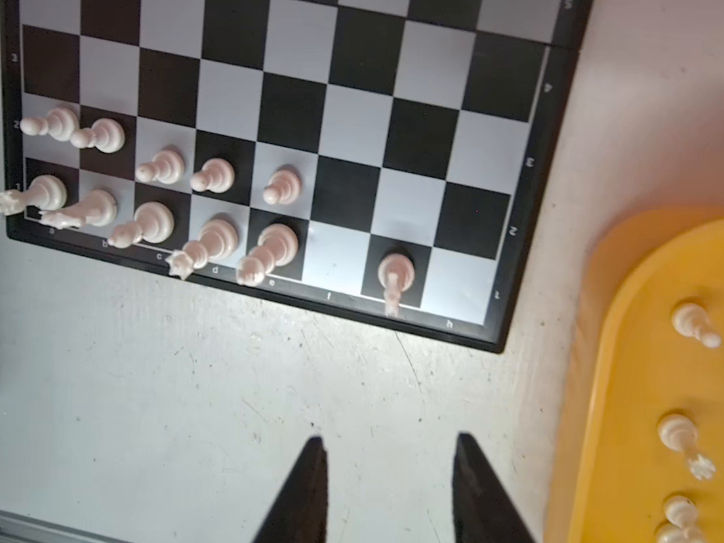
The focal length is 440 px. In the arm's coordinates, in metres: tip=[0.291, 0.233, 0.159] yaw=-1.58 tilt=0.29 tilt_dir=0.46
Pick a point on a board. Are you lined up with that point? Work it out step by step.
Board: pixel (297, 20)
Spot straight below the gripper: (415, 262)
Offset right in the picture: about -0.056 m
Offset up in the picture: about 0.106 m
Picture right, in the arm's axes = (cos(yaw), sin(yaw)) = (cos(-1.58), sin(-1.58)) = (-0.009, -1.000)
Picture up, in the arm's axes = (-sin(yaw), cos(yaw)) = (1.000, -0.009)
Move = offset right * picture right + offset up * picture up = -0.056 * (-0.009, -1.000) + 0.106 * (1.000, -0.009) = (0.107, 0.055) m
Goal = tip + move = (0.291, 0.233) + (0.107, 0.055) = (0.398, 0.288) m
Length of the move = sqrt(0.107^2 + 0.055^2) = 0.120 m
Lined up (within 0.02 m)? 0.120 >= 0.02, so no
